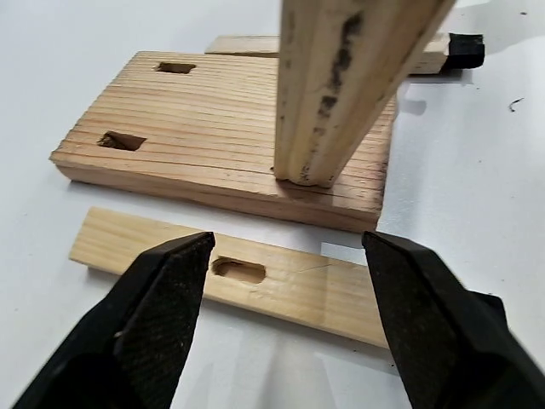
the slotted leg at (230, 273) distance from lens - 13.9 cm
foreground pick, the point at (80, 277) vs the point at (377, 250) - The point at (377, 250)
distance the point at (393, 317) to the slotted leg at (230, 273) - 8.8 cm
the point at (80, 128) depth - 18.5 cm
distance camera to the point at (310, 210) - 14.6 cm
